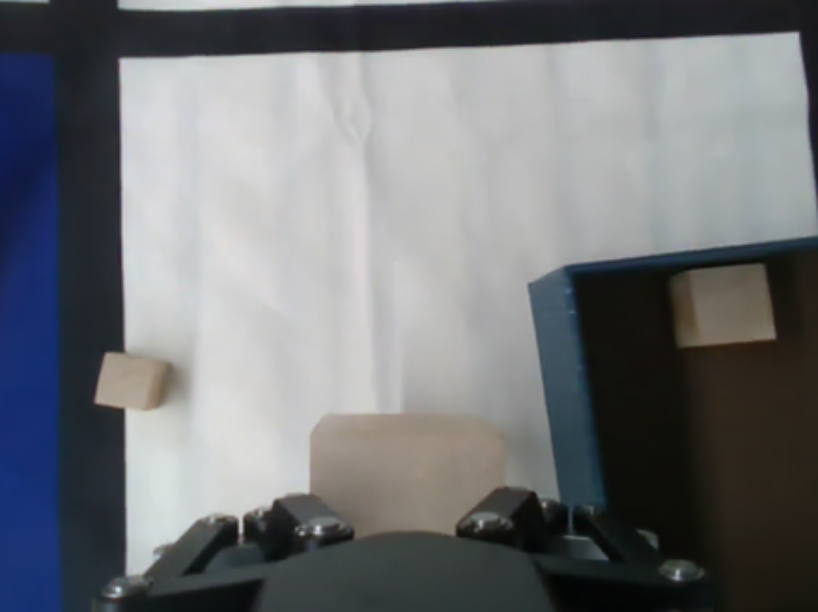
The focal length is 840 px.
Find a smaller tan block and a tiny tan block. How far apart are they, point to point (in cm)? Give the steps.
Smaller tan block: pixel (129, 389), depth ~ 32.7 cm
Tiny tan block: pixel (719, 293), depth ~ 32.6 cm
Offset across the image ~ 23.1 cm
Depth offset = 32.7 - 32.6 = 0.1 cm
Distance = sqrt(offset across the image**2 + depth offset**2) = sqrt(23.1**2 + 0.1**2) = 23.1 cm
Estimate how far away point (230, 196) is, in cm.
35.3
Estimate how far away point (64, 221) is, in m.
0.347
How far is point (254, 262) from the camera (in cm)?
35.0
